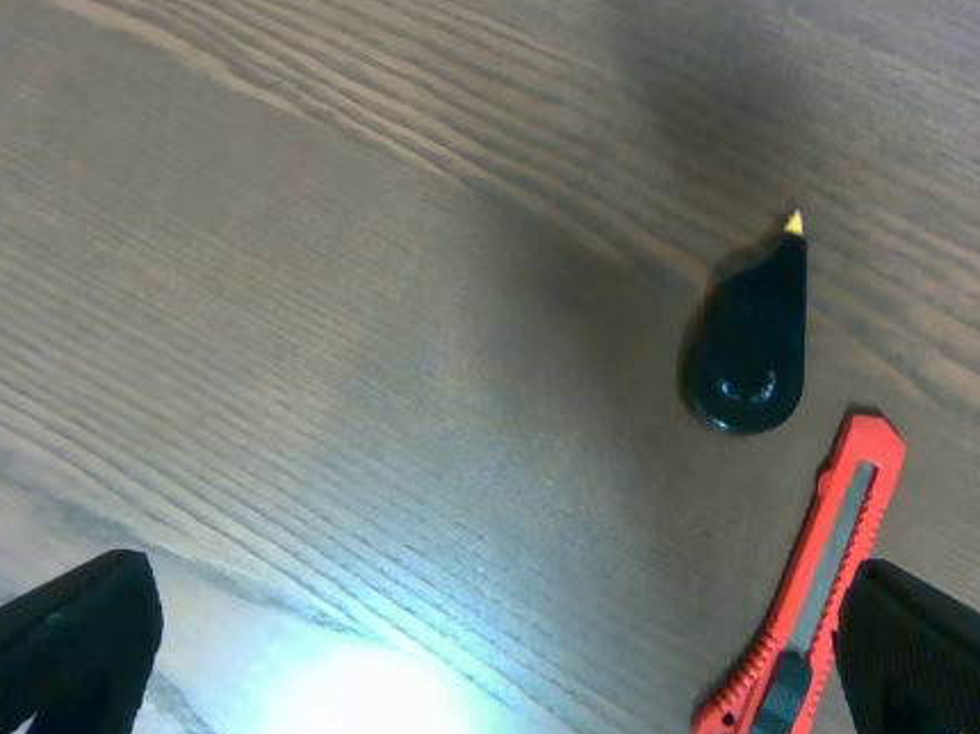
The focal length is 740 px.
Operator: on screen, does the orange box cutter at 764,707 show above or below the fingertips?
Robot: below
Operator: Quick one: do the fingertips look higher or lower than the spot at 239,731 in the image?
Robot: higher
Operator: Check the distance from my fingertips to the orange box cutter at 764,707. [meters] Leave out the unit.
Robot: 0.230
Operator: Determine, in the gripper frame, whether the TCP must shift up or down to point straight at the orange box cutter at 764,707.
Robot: down
